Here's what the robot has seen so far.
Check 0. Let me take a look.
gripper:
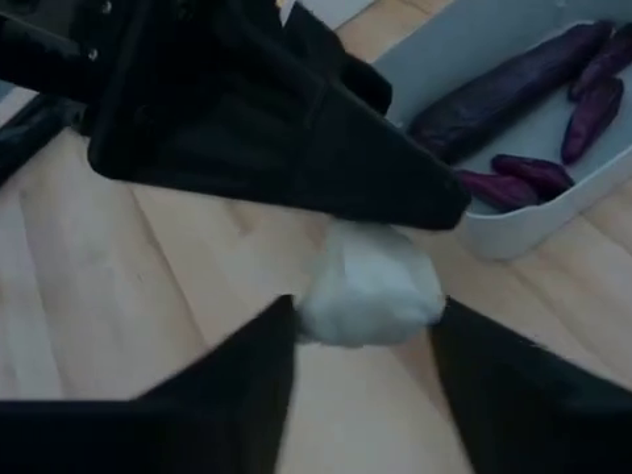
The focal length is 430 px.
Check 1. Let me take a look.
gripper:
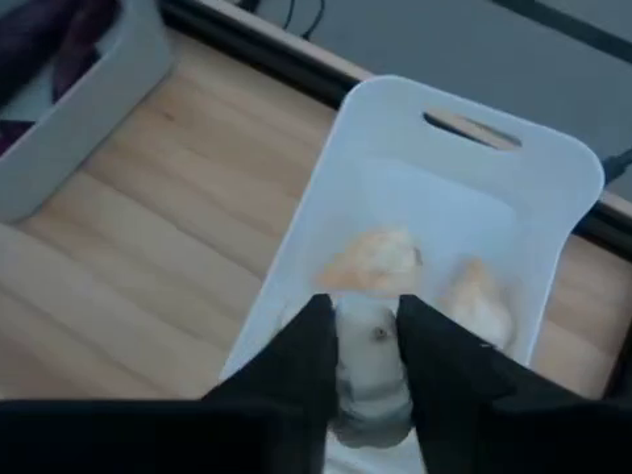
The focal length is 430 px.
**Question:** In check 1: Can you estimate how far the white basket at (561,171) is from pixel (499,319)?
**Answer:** The distance is about 86 millimeters.

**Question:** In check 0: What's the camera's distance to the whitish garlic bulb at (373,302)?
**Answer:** Roughly 90 millimeters from the viewpoint.

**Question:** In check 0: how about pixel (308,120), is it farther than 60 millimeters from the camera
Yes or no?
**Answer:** yes

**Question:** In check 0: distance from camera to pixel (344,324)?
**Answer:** I'd say 93 millimeters.

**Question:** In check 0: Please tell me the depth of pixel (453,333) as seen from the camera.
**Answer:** About 89 millimeters from the camera.

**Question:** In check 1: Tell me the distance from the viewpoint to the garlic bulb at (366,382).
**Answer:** I'd estimate 92 millimeters.

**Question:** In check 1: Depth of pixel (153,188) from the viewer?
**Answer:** It's about 304 millimeters away.

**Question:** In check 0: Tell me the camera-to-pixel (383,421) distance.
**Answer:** 259 millimeters or so.

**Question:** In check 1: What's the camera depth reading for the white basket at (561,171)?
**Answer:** Roughly 226 millimeters.

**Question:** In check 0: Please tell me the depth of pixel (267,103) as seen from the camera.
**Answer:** Its depth is about 98 millimeters.

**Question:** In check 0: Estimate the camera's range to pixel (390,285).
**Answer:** 91 millimeters, roughly.

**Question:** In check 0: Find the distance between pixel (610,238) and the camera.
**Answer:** Maybe 249 millimeters.

